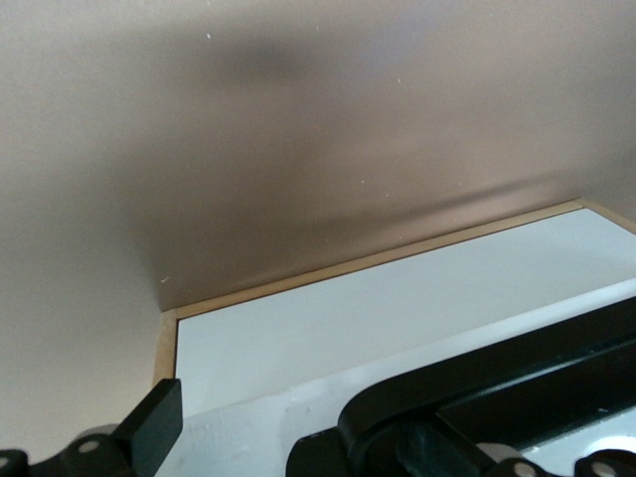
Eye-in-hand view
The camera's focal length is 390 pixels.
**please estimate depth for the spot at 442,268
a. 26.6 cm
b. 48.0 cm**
a.

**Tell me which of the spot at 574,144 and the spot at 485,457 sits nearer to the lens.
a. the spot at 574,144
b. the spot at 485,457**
b.

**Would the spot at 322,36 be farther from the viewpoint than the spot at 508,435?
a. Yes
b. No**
a.

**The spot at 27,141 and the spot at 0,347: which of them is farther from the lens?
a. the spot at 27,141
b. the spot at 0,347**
b.

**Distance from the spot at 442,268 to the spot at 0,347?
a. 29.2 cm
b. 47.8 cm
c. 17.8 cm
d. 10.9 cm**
a.

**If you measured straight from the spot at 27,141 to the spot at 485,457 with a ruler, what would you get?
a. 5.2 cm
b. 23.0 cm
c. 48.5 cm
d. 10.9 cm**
b.

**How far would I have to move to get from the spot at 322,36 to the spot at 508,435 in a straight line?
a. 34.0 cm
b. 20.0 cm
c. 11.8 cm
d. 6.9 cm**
b.

